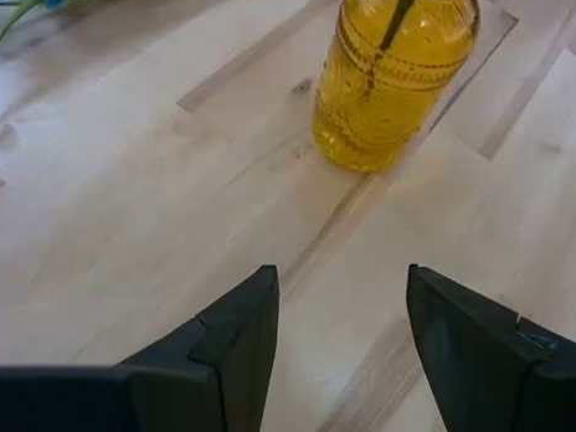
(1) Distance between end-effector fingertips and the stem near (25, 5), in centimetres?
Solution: 26.0 centimetres.
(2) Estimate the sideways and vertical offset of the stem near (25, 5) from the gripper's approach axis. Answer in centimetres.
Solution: 17.9 centimetres to the left / 9.1 centimetres up.
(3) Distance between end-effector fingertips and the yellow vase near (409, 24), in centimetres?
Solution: 11.8 centimetres.
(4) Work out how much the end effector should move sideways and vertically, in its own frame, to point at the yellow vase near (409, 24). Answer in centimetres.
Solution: 3.1 centimetres to the right / 7.3 centimetres up.
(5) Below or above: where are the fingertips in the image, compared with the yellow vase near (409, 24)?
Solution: Below.
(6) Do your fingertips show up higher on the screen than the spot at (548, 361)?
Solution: Yes.
